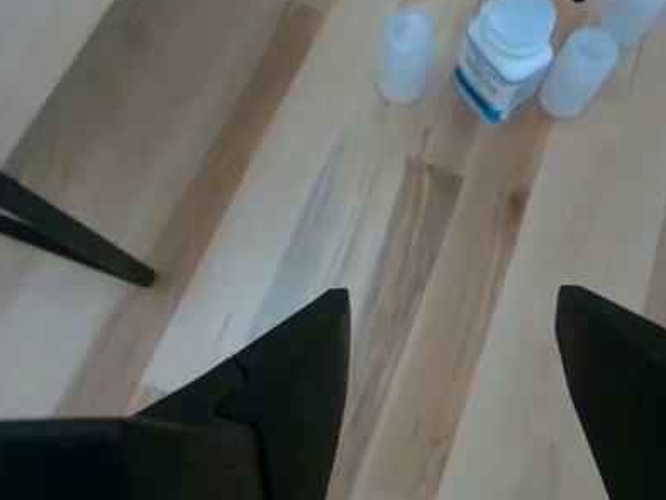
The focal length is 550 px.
Tell me the actual length of the white labelled bottle seen at column 588, row 56.
Answer:
6.3 cm.
How broad is the white labelled bottle seen at column 588, row 56?
Answer:
3.1 cm.
What's the distance to the white labelled bottle seen at column 588, row 56 from the camera position?
Answer:
32.5 cm.
Camera distance of the white medicine bottle seen at column 505, row 56?
Answer:
31.2 cm.
